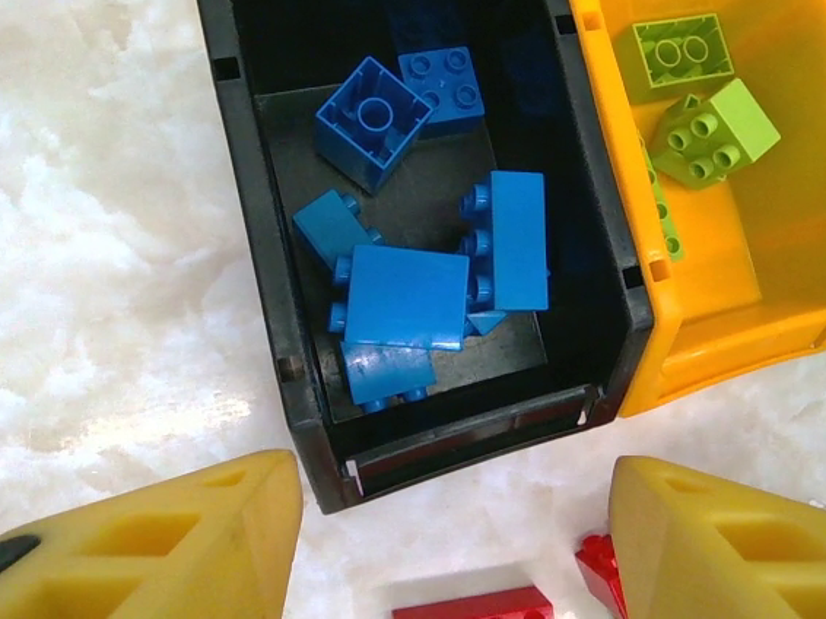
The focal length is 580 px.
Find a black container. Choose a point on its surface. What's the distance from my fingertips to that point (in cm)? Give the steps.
Where the fingertips would meet: at (456, 483), depth ≈ 9.4 cm
Black container: at (291, 21), depth ≈ 19.6 cm
Forward = object depth - fingertip depth = 19.6 - 9.4 = 10.2 cm
Right of the fingertips ≈ -5.6 cm
Down from the fingertips ≈ -12.1 cm
Distance = sqrt(forward^2 + right^2 + down^2) = sqrt(10.2^2 + (-5.6)^2 + (-12.1)^2) = 16.8 cm
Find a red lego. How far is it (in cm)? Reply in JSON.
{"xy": [596, 556], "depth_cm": 24.0}
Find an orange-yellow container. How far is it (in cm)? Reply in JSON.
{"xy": [797, 243], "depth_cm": 26.3}
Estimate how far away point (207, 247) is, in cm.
23.5
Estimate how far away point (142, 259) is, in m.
0.229
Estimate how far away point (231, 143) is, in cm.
16.6
